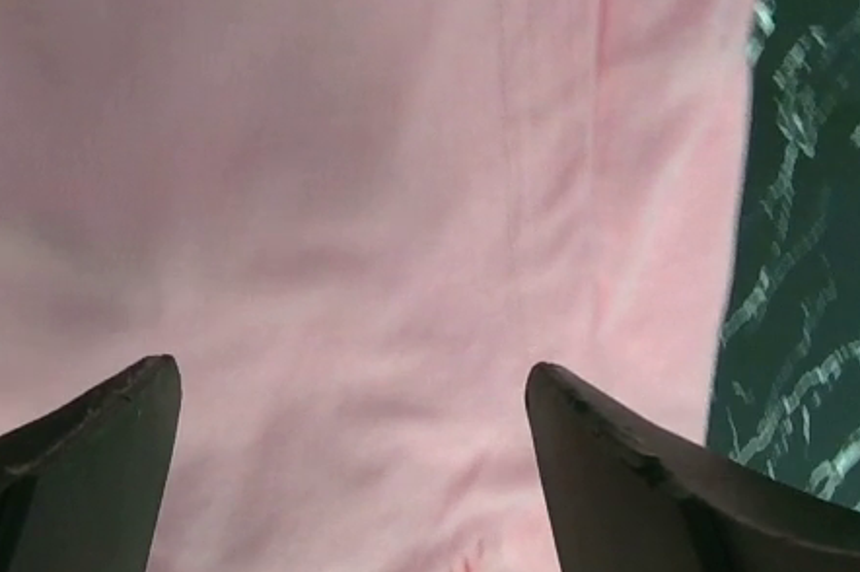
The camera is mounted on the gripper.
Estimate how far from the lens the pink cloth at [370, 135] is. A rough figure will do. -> I'd say 17 centimetres.
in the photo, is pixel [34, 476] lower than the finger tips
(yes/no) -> Yes.
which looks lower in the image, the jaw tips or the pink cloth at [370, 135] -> In the image, the jaw tips appear lower than the pink cloth at [370, 135].
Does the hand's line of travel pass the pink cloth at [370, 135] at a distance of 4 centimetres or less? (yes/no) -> yes
